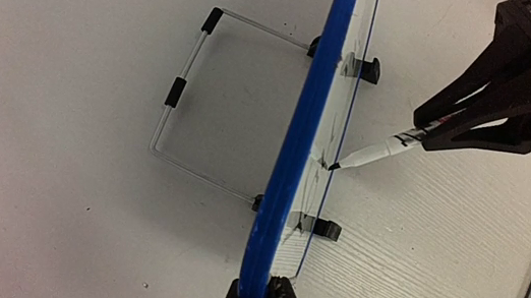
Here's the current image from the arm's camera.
the marker at pixel x=411, y=137 lateral offset from jaws: right: 81 mm
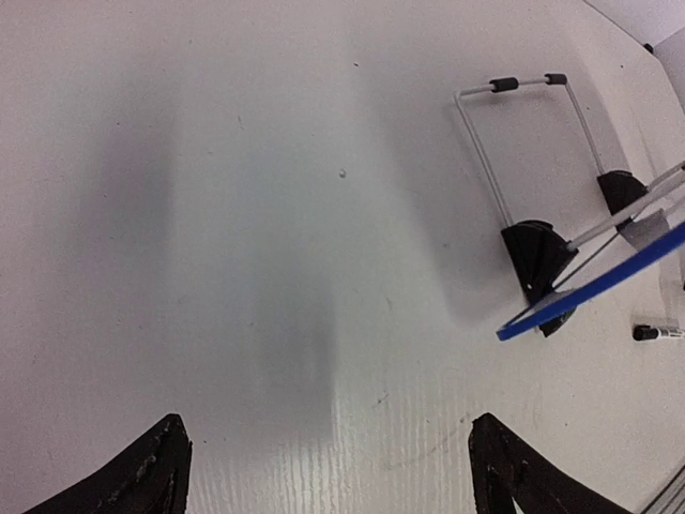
the marker at pixel x=643, y=332 lateral offset from jaws: right: 291 mm
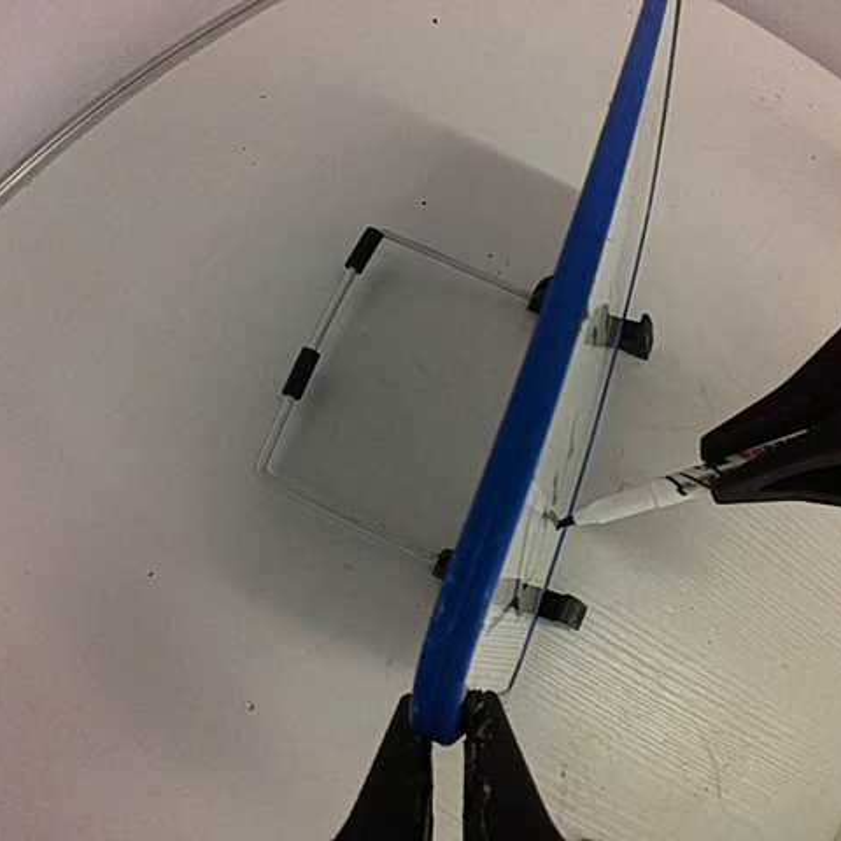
the marker at pixel x=692, y=482 lateral offset from jaws: right: 80 mm
